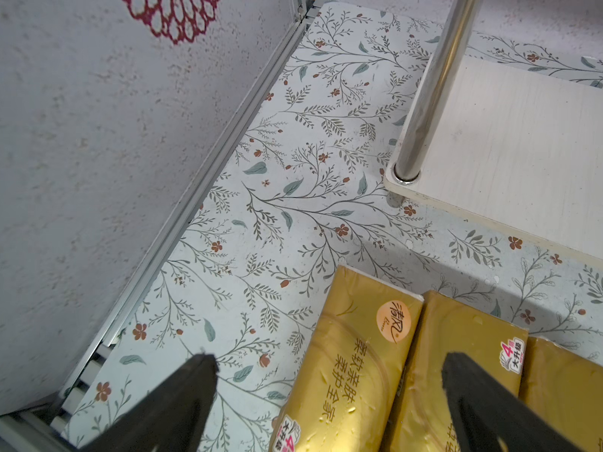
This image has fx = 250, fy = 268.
If I drag the end gold pack seen at (x=593, y=405) straight toward the outermost gold pack seen at (x=334, y=413), which way does it move in the image, left or right?
Answer:
Left
Splitting the image down the middle, would the left piece hold more or less of the end gold pack seen at (x=593, y=405) than the right piece?
Answer:
Less
